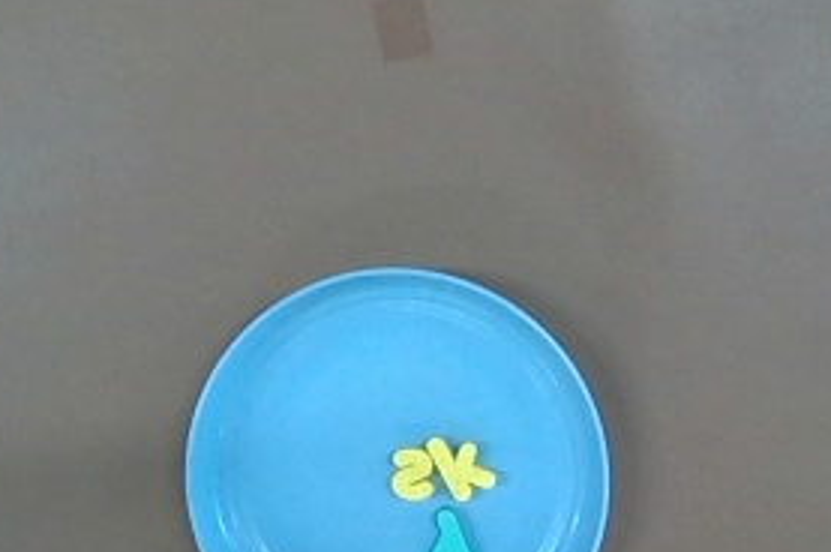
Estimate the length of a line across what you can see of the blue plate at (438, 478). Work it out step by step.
Actual span ≈ 19.6 cm
Opposite edges: (187, 478), (607, 478)
Span in the image = 607 − 187 = 420 px
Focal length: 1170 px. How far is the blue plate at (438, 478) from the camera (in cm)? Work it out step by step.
Depth = focal length × actual span / span in the image = 1170 × 19.6 / 420 = 54.6 cm
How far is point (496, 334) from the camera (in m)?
0.544
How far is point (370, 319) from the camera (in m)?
0.550
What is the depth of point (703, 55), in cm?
53.5
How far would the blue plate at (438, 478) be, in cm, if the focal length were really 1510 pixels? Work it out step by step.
Depth = focal length × actual span / span in the image = 1510 × 19.6 / 420 = 70.5 cm
